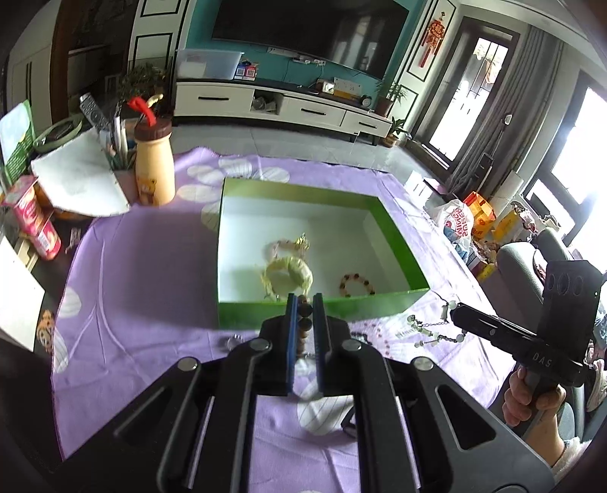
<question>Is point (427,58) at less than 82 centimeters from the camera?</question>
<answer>No</answer>
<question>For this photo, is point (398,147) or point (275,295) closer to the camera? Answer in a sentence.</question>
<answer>Looking at point (398,147) and point (275,295), the camera sits closer to point (275,295).</answer>
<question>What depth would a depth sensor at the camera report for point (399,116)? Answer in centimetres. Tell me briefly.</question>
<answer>The camera is separated from point (399,116) by 231.0 centimeters.</answer>
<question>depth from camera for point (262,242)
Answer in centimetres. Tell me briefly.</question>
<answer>The distance from the camera to point (262,242) is 35.5 centimeters.</answer>
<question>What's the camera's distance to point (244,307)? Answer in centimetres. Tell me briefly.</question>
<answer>Point (244,307) appears at a camera distance of 20.9 centimeters.</answer>
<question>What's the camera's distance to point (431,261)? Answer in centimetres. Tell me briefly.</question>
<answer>The scene depth at point (431,261) is 45.4 centimeters.</answer>
